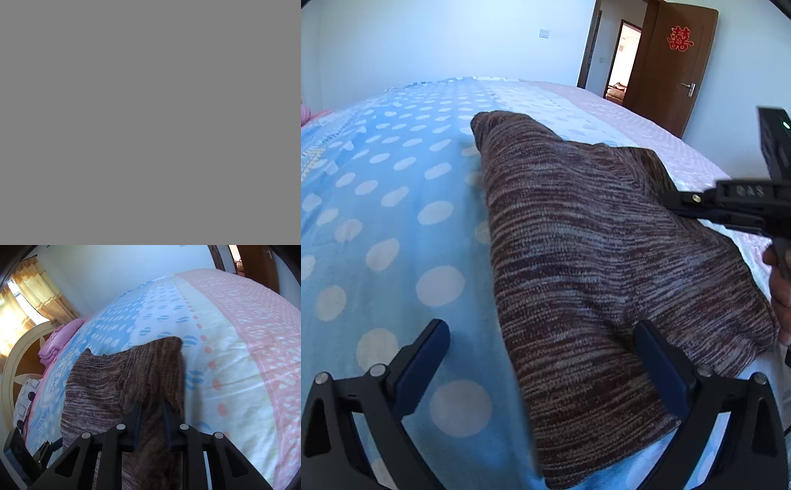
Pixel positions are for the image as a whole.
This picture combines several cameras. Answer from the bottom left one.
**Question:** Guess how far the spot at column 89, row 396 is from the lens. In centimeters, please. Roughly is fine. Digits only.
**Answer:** 15

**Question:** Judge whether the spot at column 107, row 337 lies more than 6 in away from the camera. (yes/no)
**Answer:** yes

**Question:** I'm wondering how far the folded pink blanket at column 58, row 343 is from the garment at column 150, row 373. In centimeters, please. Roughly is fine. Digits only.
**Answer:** 111

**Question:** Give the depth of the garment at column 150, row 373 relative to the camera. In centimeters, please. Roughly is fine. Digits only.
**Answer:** 13

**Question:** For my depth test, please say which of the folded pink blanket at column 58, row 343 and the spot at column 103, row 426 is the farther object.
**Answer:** folded pink blanket at column 58, row 343

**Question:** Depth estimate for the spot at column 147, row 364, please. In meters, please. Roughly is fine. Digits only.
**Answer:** 0.14

